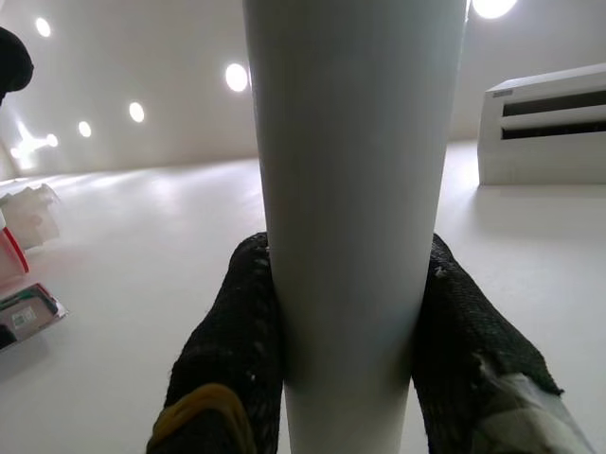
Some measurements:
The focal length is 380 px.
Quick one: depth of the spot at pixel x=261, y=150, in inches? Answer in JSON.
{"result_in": 2.5}
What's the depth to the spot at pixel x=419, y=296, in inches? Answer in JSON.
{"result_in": 2.7}
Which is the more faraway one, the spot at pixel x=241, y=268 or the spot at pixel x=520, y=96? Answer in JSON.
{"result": "spot at pixel x=520, y=96"}
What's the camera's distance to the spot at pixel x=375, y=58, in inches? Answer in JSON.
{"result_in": 2.0}
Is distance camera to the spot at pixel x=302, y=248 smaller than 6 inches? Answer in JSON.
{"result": true}
